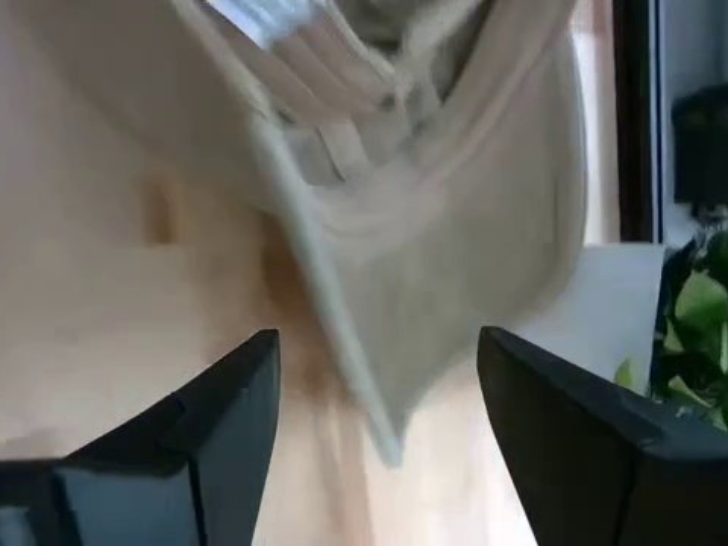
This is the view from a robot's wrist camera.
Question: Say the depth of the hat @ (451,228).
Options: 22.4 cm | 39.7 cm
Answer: 22.4 cm

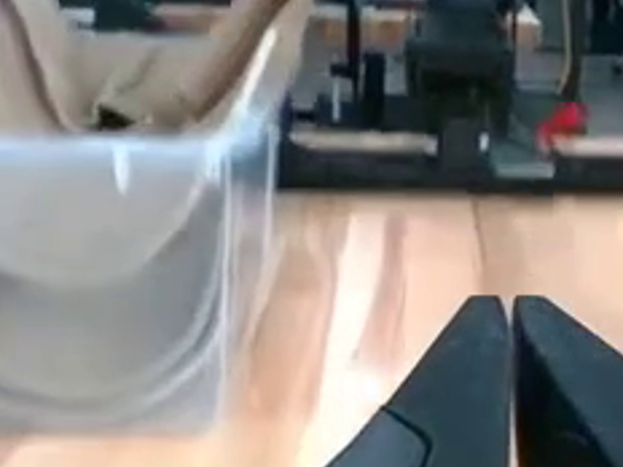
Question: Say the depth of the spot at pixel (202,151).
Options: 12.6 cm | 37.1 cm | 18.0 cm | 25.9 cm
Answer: 37.1 cm

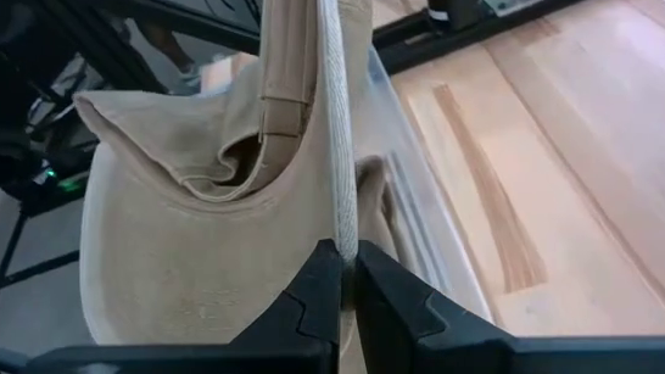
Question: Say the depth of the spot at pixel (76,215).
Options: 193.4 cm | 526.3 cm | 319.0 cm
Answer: 193.4 cm

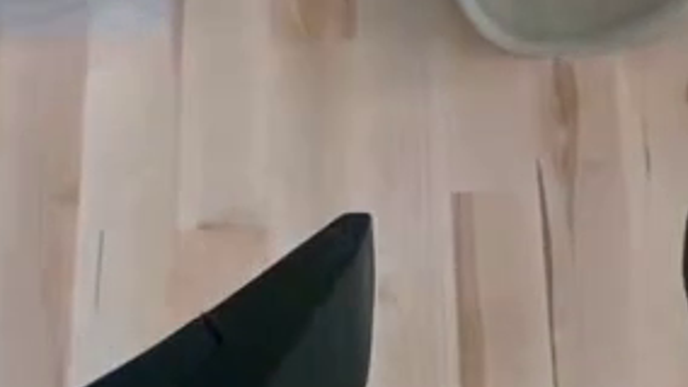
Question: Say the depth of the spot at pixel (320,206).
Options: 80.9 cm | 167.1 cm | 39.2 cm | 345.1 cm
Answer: 39.2 cm

